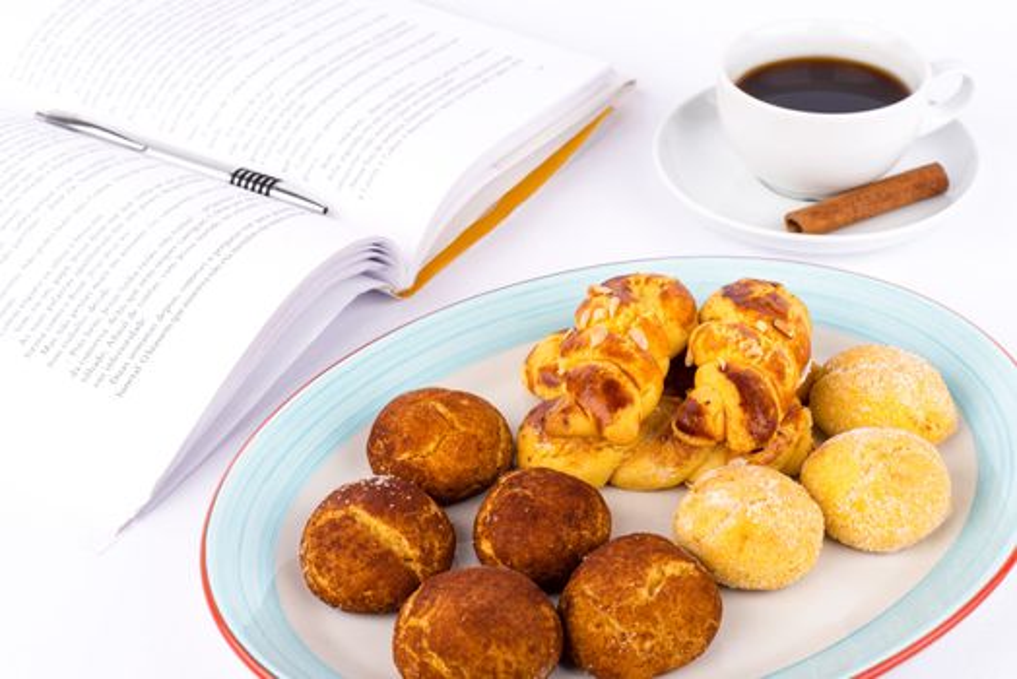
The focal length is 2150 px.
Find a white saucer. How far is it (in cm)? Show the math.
Location: (763, 210)
Endpoints: (658, 167), (953, 202)
Apparent span = sqrt((953 - 658)**2 + (202 - 167)**2) = 297 px
Actual span ~ 13.6 cm
Distance = focal length * actual span / apparent span = 2150 * 13.6 / 297 = 98.5 cm
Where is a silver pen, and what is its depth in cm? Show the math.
Location: (191, 161)
Endpoints: (39, 111), (327, 208)
Apparent span = sqrt((327 - 39)**2 + (208 - 111)**2) = 304 px
Actual span ~ 13.7 cm
Distance = focal length * actual span / apparent span = 2150 * 13.7 / 304 = 96.9 cm
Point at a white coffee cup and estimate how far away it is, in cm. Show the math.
Location: (831, 134)
Endpoints: (721, 121), (973, 90)
Apparent span = sqrt((973 - 721)**2 + (121 - 90)**2) = 254 px
Actual span ~ 11.2 cm
Distance = focal length * actual span / apparent span = 2150 * 11.2 / 254 = 94.8 cm
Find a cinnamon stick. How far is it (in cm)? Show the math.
Location: (870, 200)
Endpoints: (787, 226), (946, 175)
Apparent span = sqrt((946 - 787)**2 + (226 - 175)**2) = 167 px
Actual span ~ 7.4 cm
Distance = focal length * actual span / apparent span = 2150 * 7.4 / 167 = 95.3 cm
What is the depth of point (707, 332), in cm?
80.3
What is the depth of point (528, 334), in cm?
87.9
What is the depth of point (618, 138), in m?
1.043
